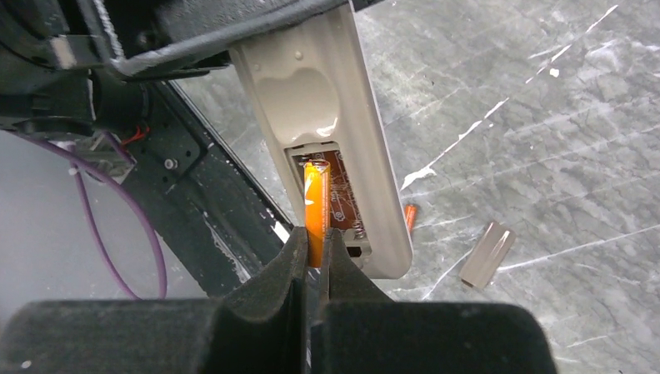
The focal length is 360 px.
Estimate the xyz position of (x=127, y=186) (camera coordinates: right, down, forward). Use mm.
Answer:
(-225, -1, 401)

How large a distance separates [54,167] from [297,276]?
0.468 m

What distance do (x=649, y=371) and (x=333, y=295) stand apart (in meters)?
0.348

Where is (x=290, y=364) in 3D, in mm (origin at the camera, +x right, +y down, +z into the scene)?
(-7, 30, 62)

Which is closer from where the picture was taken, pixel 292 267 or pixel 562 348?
pixel 292 267

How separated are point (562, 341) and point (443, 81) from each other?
241mm

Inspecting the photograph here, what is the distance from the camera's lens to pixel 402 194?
324mm

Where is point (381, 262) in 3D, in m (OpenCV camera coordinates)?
(0.023, 0.034, 0.164)

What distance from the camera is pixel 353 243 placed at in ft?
0.531

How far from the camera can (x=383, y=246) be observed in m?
0.158

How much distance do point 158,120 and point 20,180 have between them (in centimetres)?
22.6

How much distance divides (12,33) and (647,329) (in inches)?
17.43

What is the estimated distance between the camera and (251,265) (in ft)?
1.211

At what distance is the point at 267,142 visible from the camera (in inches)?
5.84

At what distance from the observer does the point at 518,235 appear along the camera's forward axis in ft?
0.988

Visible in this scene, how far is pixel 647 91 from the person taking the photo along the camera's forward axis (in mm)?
268

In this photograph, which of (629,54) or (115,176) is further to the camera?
(115,176)

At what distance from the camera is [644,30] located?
10.42 inches

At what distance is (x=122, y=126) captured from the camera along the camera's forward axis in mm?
360

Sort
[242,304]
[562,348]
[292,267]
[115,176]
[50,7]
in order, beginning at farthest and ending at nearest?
1. [115,176]
2. [562,348]
3. [50,7]
4. [292,267]
5. [242,304]

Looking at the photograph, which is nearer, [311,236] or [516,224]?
[311,236]

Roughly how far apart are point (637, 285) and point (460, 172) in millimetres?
162

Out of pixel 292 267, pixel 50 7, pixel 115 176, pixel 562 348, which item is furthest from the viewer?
pixel 115 176
